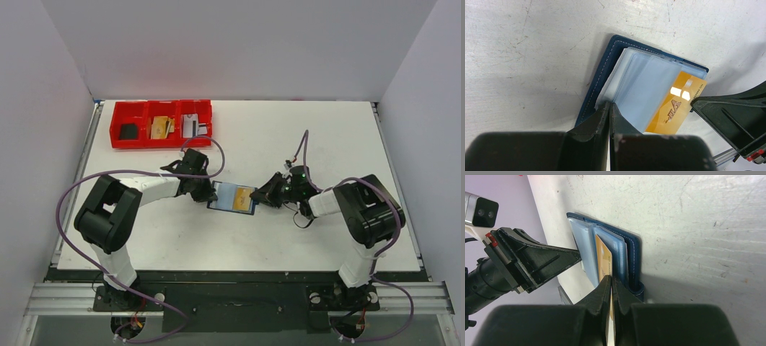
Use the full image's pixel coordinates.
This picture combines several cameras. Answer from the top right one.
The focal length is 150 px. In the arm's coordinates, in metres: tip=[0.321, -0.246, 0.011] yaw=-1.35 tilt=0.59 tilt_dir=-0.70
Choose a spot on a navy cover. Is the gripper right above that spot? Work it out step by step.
Navy cover: pixel (598, 78)
Where the gripper would land: (607, 101)
Error right in the image ~ -0.009 m
Error up in the image ~ 0.031 m
Image right, in the arm's axes = (cos(yaw), sin(yaw)) = (cos(-1.35), sin(-1.35)) = (0.219, -0.976)
Image up, in the arm's axes = (-sin(yaw), cos(yaw)) = (0.976, 0.219)
Move = error right * image right + error up * image up = -0.009 * (0.219, -0.976) + 0.031 * (0.976, 0.219) = (0.028, 0.016) m
New position = tip + move = (0.321, -0.246) + (0.028, 0.016) = (0.349, -0.230) m
Distance to move = sqrt(0.028**2 + 0.016**2) = 0.032 m
Lined up (within 0.02 m)? 0.032 >= 0.02, so no
